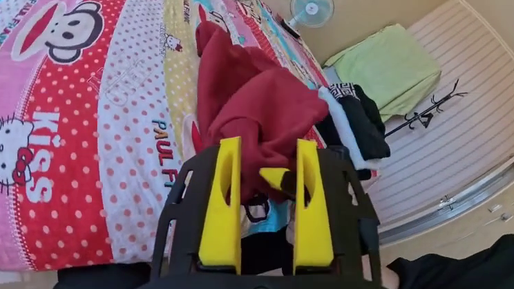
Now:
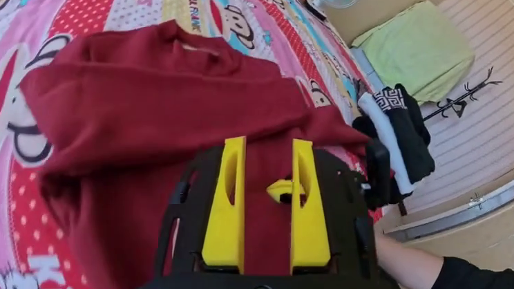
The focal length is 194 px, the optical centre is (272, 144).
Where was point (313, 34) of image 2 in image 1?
[284, 45]
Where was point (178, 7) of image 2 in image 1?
[175, 5]
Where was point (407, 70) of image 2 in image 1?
[374, 86]
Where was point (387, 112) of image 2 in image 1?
[339, 99]
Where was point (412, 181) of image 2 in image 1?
[365, 158]
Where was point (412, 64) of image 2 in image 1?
[379, 81]
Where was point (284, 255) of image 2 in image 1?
hidden
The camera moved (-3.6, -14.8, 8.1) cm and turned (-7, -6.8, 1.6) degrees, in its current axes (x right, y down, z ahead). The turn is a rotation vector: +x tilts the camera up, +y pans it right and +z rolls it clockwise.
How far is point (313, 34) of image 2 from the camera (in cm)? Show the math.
In image 1: (284, 45)
Lens distortion: too large to triangulate
Depth by eye ≈ 88.6 cm
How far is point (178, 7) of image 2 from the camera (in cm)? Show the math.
In image 1: (175, 5)
Lens distortion: too large to triangulate
Depth by eye ≈ 34.1 cm
